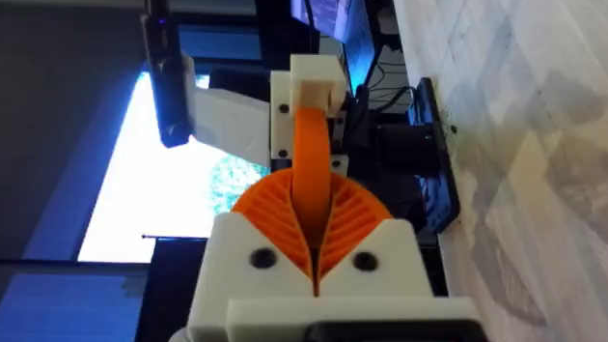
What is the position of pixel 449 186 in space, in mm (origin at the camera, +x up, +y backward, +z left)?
(-17, -384, -159)

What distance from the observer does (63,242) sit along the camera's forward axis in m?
2.44

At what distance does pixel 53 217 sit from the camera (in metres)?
2.50

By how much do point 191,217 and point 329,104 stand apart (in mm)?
2588

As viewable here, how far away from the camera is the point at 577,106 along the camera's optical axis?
0.710 feet

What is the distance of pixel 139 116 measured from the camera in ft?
9.69

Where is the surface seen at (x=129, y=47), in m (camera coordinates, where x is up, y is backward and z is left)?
(1.141, -3.268, 1.611)

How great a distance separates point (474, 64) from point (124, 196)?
276.0cm

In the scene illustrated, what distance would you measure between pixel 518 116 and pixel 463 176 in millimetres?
101

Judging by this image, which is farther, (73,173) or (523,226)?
(73,173)

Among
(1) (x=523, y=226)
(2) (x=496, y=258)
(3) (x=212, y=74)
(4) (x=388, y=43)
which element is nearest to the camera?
(1) (x=523, y=226)

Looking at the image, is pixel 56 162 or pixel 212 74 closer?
pixel 212 74

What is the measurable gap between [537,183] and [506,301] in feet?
0.34

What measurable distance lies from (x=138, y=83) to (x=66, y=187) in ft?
3.45

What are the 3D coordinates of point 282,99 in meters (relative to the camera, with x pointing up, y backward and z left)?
(0.053, -0.263, 0.016)

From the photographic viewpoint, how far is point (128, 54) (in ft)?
10.60

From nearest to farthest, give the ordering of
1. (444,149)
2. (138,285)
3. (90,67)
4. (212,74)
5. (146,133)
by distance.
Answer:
(212,74) → (444,149) → (138,285) → (146,133) → (90,67)

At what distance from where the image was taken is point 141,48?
10.751 feet

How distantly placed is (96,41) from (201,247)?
249.8 centimetres

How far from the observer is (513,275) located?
275 millimetres

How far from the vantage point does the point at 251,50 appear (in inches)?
135.69

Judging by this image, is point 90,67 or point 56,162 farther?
point 90,67

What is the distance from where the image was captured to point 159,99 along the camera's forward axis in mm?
324
